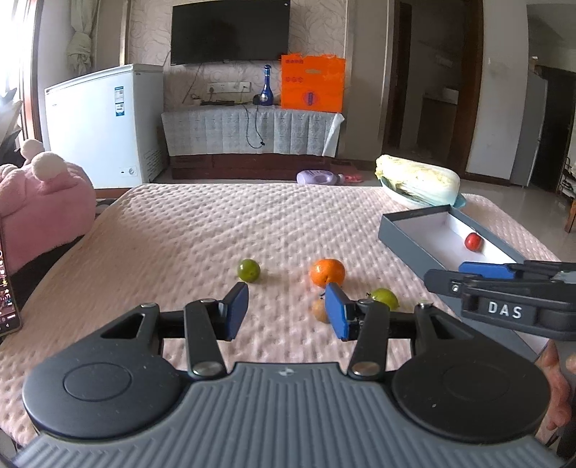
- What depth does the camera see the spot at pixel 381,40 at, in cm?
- 172.9cm
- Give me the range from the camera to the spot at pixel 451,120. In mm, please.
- 2539mm
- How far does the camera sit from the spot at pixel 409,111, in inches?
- 124.2in
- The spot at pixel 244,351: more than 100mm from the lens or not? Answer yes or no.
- Yes
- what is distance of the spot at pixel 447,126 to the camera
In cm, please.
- 265.3cm
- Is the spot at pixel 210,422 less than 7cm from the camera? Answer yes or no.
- Yes
